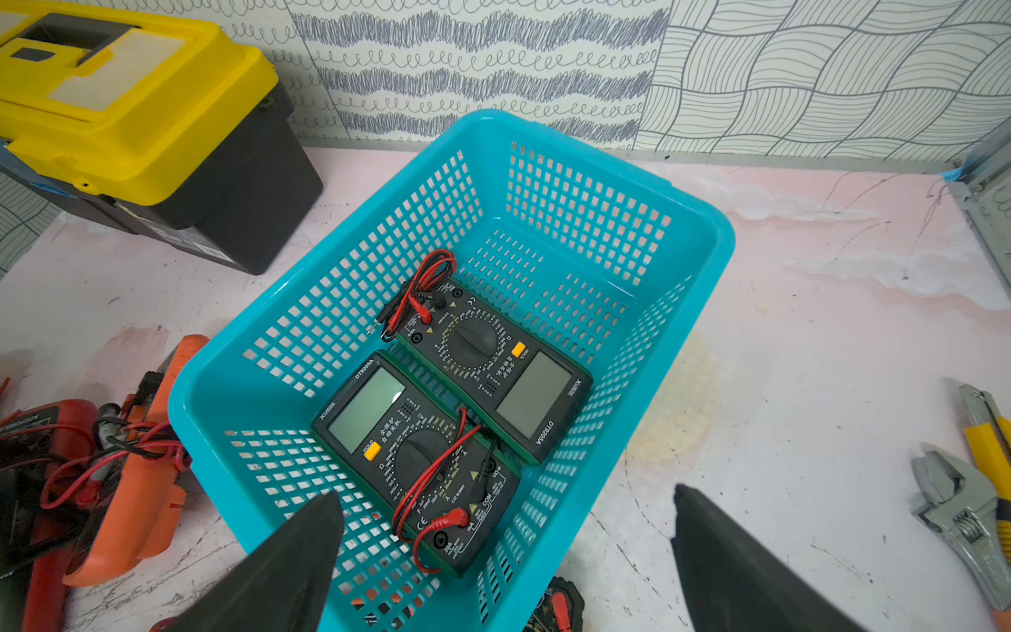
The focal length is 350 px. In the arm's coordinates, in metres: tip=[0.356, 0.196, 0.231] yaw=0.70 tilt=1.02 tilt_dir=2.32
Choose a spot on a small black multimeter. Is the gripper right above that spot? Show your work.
Small black multimeter: at (507, 372)
Where the gripper would land: (519, 530)
Error right in the image ≈ -0.009 m
Error up in the image ≈ 0.110 m
Image right, in the arm's axes = (cos(yaw), sin(yaw)) = (cos(0.70), sin(0.70)) = (0.765, 0.644)
Image up, in the arm's axes = (-sin(yaw), cos(yaw)) = (-0.644, 0.765)
Move = error right × image right + error up × image up = -0.009 × (0.765, 0.644) + 0.110 × (-0.644, 0.765) = (-0.078, 0.078) m
New position = tip + move = (0.356, 0.196) + (-0.078, 0.078) = (0.278, 0.274) m
Distance to move = √((-0.078)² + 0.078²) = 0.110 m
Lined up (within 0.02 m)? 0.110 ≥ 0.02, so no
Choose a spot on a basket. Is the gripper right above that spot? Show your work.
Basket: at (584, 246)
Where the gripper would land: (519, 530)
Error right in the image ≈ 0.071 m
Error up in the image ≈ 0.237 m
Image right, in the arm's axes = (cos(yaw), sin(yaw)) = (cos(0.70), sin(0.70)) = (0.765, 0.644)
Image up, in the arm's axes = (-sin(yaw), cos(yaw)) = (-0.644, 0.765)
Move = error right × image right + error up × image up = 0.071 × (0.765, 0.644) + 0.237 × (-0.644, 0.765) = (-0.098, 0.227) m
New position = tip + move = (0.356, 0.196) + (-0.098, 0.227) = (0.258, 0.423) m
Distance to move = √((-0.098)² + 0.227²) = 0.247 m
Lined up (within 0.02 m)? 0.247 ≥ 0.02, so no
